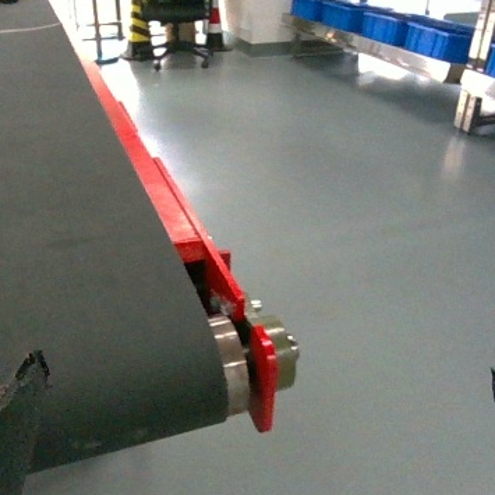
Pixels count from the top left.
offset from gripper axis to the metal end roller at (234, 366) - 0.003 meters right, 0.234 meters down
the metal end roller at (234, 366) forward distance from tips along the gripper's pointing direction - 0.255 meters
